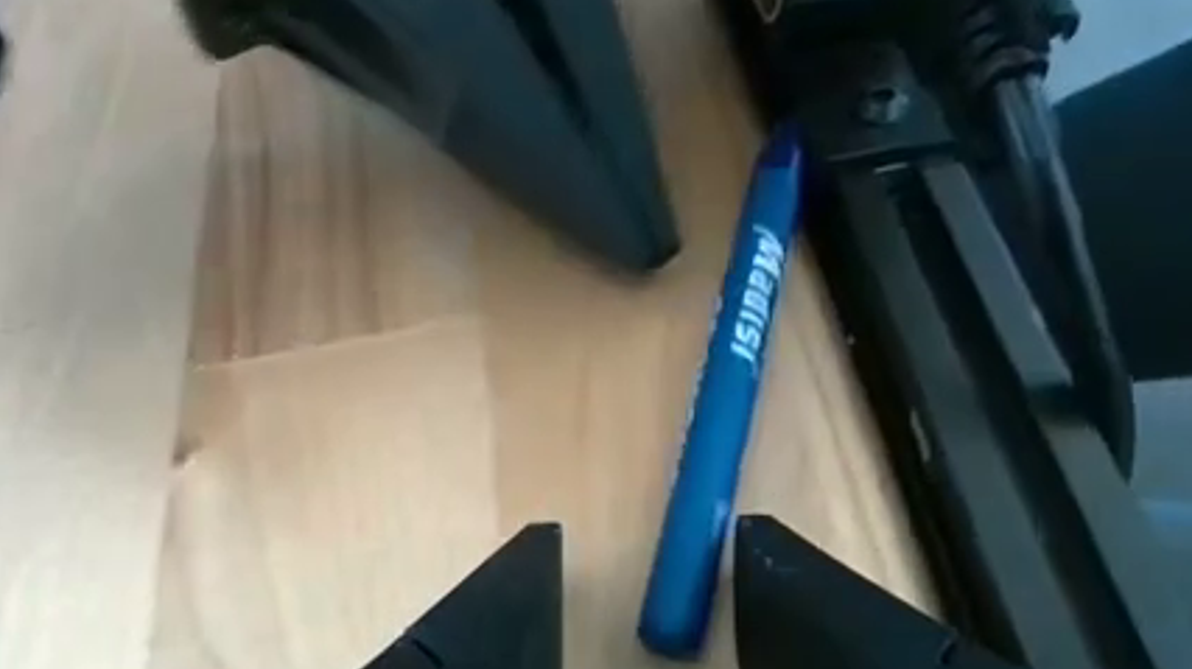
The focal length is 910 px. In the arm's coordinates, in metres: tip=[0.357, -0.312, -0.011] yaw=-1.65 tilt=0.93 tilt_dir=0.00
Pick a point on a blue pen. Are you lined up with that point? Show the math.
Blue pen: pixel (737, 373)
Where the gripper would land if it went straight down: (643, 580)
Offset right in the picture ≈ 0.014 m
Offset up in the picture ≈ 0.024 m
Picture right, in the arm's axes = (cos(yaw), sin(yaw)) = (cos(-1.65), sin(-1.65)) = (-0.079, -0.997)
Picture up, in the arm's axes = (-sin(yaw), cos(yaw)) = (0.997, -0.079)
Move = offset right × picture right + offset up × picture up = 0.014 × (-0.079, -0.997) + 0.024 × (0.997, -0.079) = (0.023, -0.016) m
Goal = tip + move = (0.357, -0.312) + (0.023, -0.016) = (0.380, -0.328) m
Distance to move = √(0.023² + (-0.016)²) = 0.028 m
Lined up (within 0.02 m)? 0.028 ≥ 0.02, so no
